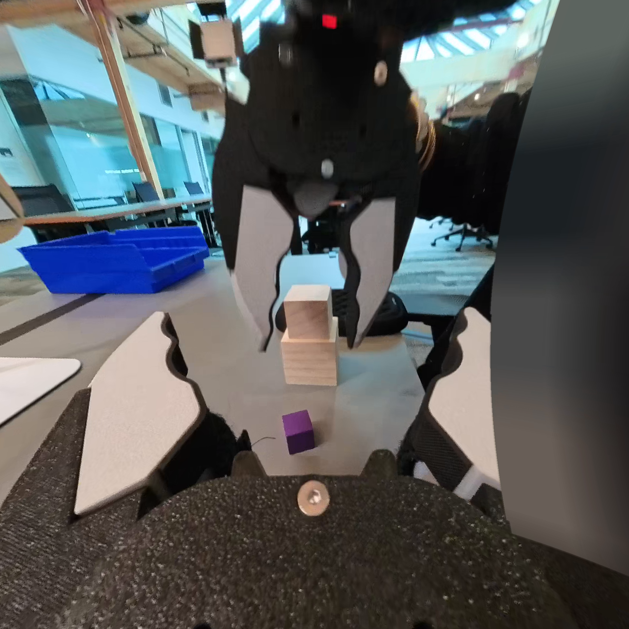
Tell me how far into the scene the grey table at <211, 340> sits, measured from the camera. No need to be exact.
Maybe 0.35 m.
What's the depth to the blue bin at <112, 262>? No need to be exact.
0.51 m.
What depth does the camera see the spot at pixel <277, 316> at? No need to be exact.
It's about 0.37 m away.
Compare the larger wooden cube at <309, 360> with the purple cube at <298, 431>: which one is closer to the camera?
Should be the purple cube.
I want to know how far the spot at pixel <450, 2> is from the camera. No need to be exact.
Its depth is about 0.06 m.
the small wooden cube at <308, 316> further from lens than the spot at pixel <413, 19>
yes
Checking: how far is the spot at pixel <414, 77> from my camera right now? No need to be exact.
4.61 m, roughly.
